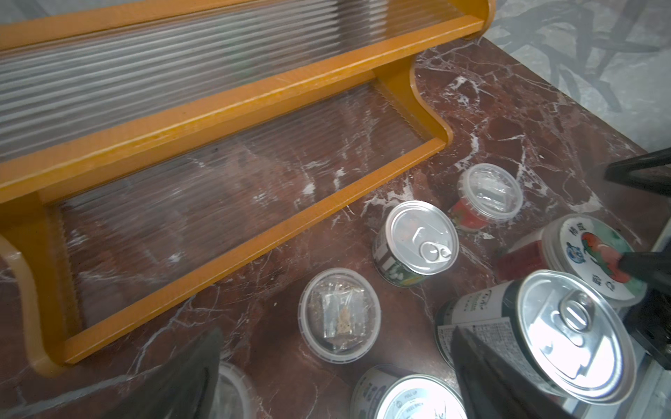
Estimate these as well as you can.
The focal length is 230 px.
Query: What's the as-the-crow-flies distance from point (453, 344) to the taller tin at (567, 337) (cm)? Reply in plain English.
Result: Estimated: 12.6cm.
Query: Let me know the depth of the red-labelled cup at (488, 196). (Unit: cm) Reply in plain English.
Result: Approximately 27.3cm.
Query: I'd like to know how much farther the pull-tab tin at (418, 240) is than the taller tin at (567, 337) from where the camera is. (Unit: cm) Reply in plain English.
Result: Around 8.5cm, I think.
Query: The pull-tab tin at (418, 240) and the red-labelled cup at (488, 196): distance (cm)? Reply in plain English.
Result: Approximately 10.7cm.
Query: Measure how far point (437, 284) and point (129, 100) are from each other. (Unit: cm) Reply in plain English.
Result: Just about 32.8cm.
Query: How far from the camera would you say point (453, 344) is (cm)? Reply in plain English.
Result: Close to 9.4cm.
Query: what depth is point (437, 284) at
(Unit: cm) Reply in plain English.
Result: It's roughly 28.2cm from the lens.
